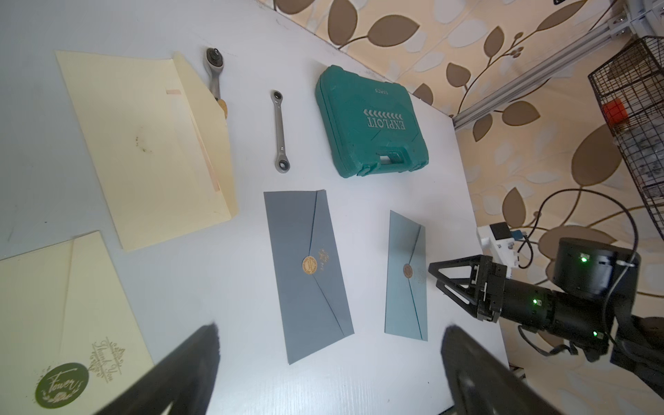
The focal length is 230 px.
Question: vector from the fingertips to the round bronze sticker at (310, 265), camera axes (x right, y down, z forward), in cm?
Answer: -3.2, 3.3, 25.5

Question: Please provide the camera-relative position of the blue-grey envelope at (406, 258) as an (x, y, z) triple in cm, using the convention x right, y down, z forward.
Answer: 15.4, 9.9, 47.2

